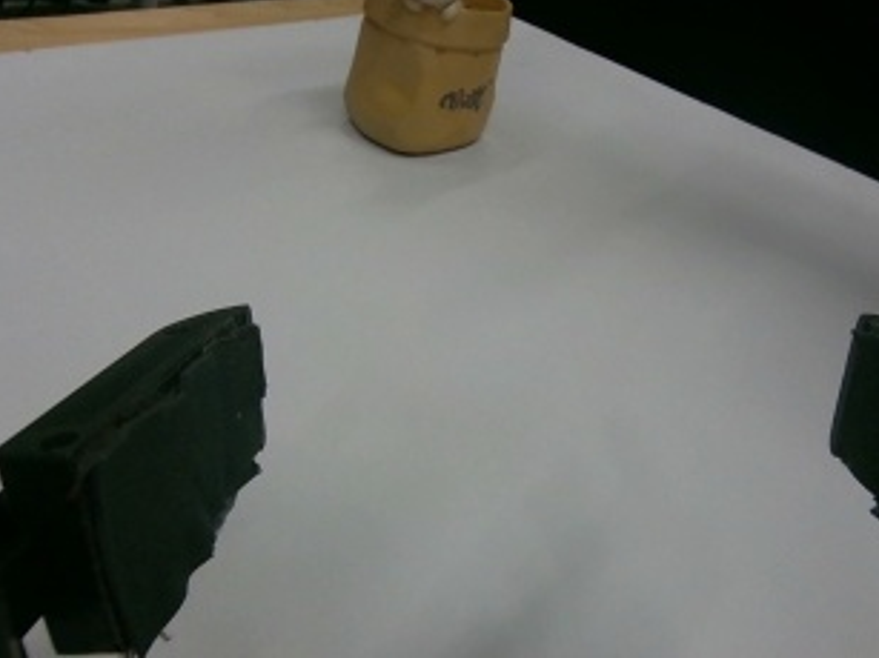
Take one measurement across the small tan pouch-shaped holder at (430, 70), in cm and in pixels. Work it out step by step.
Actual span ≈ 7.6 cm
Edge pixels: (357, 46), (497, 76)
Span in the image = √((497 - 357)² + (76 - 46)²) = 143 px
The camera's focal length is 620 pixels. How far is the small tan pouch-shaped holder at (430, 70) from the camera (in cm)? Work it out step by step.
Depth = focal length × actual span / span in the image = 620 × 7.6 / 143 = 33.0 cm
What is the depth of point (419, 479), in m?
0.189
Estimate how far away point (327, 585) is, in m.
0.159
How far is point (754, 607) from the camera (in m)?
0.182
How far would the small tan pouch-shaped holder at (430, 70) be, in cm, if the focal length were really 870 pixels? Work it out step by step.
Depth = focal length × actual span / span in the image = 870 × 7.6 / 143 = 46.2 cm
